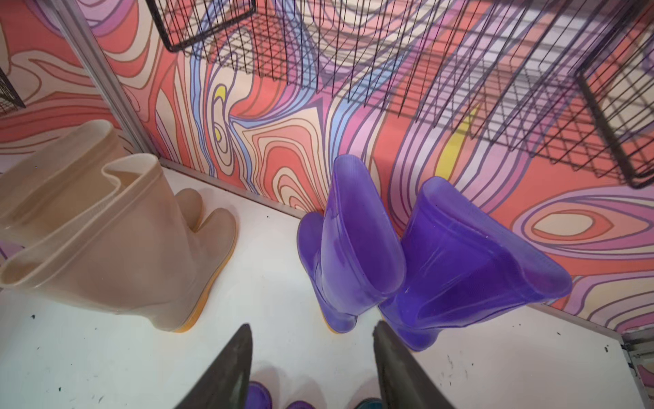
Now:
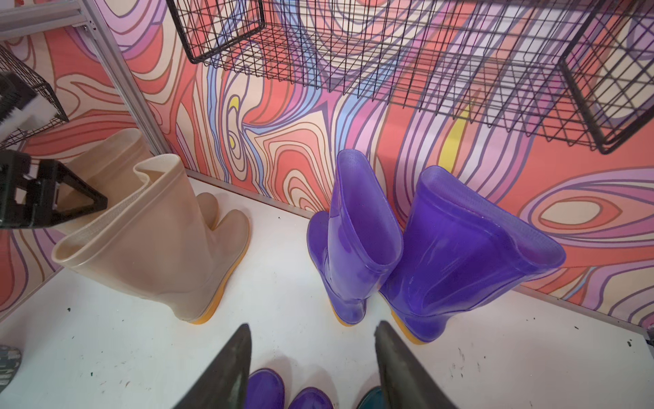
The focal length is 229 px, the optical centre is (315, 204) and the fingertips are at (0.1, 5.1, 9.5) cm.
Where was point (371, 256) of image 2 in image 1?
[370, 277]
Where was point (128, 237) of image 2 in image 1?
[96, 249]
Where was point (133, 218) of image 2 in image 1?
[102, 228]
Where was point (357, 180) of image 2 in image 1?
[354, 189]
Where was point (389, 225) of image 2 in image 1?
[389, 243]
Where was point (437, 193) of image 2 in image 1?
[438, 207]
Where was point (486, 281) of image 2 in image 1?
[487, 303]
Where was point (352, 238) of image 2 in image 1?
[349, 254]
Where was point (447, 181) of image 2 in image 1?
[448, 193]
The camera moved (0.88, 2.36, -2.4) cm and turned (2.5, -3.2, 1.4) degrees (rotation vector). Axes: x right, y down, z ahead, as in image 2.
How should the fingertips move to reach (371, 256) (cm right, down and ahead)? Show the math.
Match in image 1: (370, 277)
Lens distortion: small
Corrected for the turn = (370, 277) rotated by (-2.5, 3.2, -1.4) degrees = (387, 288)
Disparity in y = 288 − 256 = 32 px
Pixels from centre = 288 − 204 = 84 px
Depth = (focal length × move down − pixels from centre × move ahead) ÷ disparity = (229 × 2.36 − 84 × (-2.4)) ÷ 32 = (540.44 − (-201.6)) ÷ 32 = 742.04 ÷ 32 = 23.2 cm
Right of the camera ≈ 5.7 cm
Down from the camera ≈ 4.9 cm
From the fingertips = (right, down, depth) − fingertips = (5.7, 4.9, 23.2) − (0.1, 5.1, 9.5) = (5.6, -0.2, 13.7) cm
Would the fingertips close on that exact spot? no
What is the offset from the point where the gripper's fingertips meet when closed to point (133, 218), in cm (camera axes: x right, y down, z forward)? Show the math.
Match in image 1: (102, 228)
Lens distortion: small
Corrected for the turn = (102, 228) rotated by (-2.5, 3.2, -1.4) degrees = (124, 242)
Disparity in y = 242 − 218 = 24 px
Pixels from centre = 242 − 204 = 38 px
Depth = (focal length × move down − pixels from centre × move ahead) ÷ disparity = (229 × 2.36 − 38 × (-2.4)) ÷ 24 = (540.44 − (-91.2)) ÷ 24 = 631.64 ÷ 24 = 26.3 cm
Right of the camera = (x − centre x) × depth ÷ focal length = (133 − 315) × 26.3 ÷ 229 = -20.9 cm
Down from the camera = (y − centre y) × depth ÷ focal length = (218 − 204) × 26.3 ÷ 229 = 1.6 cm
From the fingertips = (right, down, depth) − fingertips = (-20.9, 1.6, 26.3) − (0.1, 5.1, 9.5) = (-21.0, -3.5, 16.8) cm
Would the fingertips close on that exact spot? no
